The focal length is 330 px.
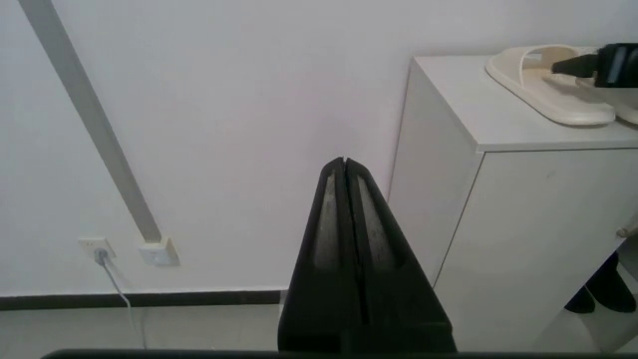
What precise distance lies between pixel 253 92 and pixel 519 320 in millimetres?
616

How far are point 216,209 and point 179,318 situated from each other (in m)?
0.39

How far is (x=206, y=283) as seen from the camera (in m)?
0.85

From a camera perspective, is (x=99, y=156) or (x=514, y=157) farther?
(x=99, y=156)

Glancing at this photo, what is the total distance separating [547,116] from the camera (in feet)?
1.15

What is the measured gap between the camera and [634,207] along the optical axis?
0.39 m

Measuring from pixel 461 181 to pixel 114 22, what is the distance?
52.5 centimetres

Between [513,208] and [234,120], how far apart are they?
0.45 meters

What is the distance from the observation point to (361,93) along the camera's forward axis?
0.55 metres

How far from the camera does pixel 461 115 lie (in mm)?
356

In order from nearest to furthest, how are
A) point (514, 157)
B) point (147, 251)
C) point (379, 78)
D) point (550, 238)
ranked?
point (514, 157)
point (550, 238)
point (379, 78)
point (147, 251)

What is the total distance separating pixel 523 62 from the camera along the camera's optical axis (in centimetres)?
42.6

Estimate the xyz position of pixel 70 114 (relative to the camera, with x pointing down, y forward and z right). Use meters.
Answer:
(-0.121, 0.546, -0.421)

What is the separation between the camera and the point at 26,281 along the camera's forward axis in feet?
2.67

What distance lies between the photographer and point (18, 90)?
52.1 cm

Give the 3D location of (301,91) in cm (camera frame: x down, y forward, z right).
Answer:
(-15.8, 54.7, -2.8)
